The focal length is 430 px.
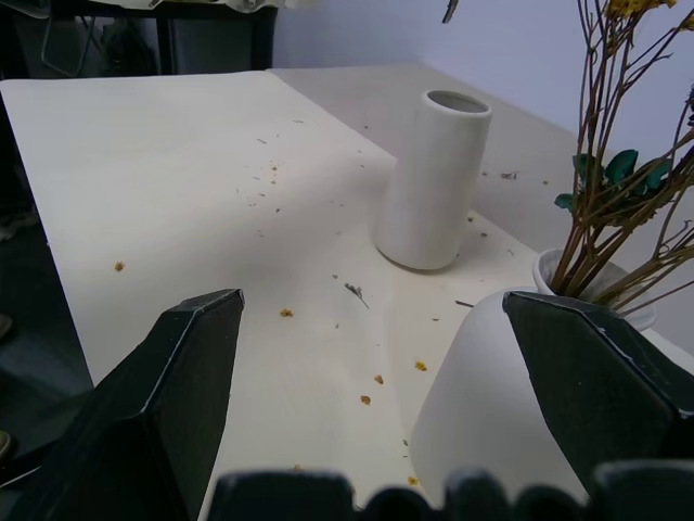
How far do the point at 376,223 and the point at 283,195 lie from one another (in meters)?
0.11

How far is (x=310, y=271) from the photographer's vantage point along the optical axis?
35.4 cm

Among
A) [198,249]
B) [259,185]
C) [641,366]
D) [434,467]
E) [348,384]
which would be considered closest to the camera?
[641,366]

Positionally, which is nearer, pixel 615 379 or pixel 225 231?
pixel 615 379

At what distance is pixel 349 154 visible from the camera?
0.54 m

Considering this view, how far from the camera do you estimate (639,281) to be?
0.16 m

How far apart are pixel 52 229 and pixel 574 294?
14.64 inches

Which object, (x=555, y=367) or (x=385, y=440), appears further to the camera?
(x=385, y=440)

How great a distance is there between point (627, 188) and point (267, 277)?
0.25 meters

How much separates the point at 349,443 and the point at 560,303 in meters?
0.19

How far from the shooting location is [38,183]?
391 millimetres

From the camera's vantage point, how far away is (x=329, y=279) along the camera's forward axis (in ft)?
1.15

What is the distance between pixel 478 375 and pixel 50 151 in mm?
468

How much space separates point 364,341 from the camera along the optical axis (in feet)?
1.00

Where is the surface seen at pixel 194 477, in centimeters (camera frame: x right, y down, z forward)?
(-2.4, 3.6, 7.0)

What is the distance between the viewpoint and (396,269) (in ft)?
1.22

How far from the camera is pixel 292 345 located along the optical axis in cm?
29.2

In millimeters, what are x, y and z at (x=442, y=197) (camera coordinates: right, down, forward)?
(77, -48, 330)

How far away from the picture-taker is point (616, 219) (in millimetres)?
158

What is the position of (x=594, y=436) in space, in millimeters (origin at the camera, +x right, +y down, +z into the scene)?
(43, 30, 73)

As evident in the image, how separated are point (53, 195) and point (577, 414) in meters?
0.43

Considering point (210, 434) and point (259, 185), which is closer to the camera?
point (210, 434)

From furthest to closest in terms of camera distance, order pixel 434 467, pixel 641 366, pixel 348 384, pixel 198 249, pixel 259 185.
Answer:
pixel 259 185 > pixel 198 249 > pixel 348 384 > pixel 434 467 > pixel 641 366
